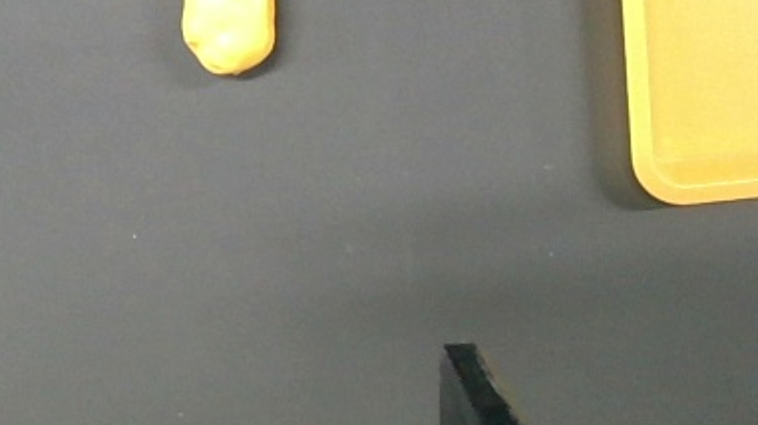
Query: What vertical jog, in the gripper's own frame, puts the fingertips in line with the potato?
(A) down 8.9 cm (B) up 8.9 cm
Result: B
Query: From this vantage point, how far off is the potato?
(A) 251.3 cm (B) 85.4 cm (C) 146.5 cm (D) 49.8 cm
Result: D
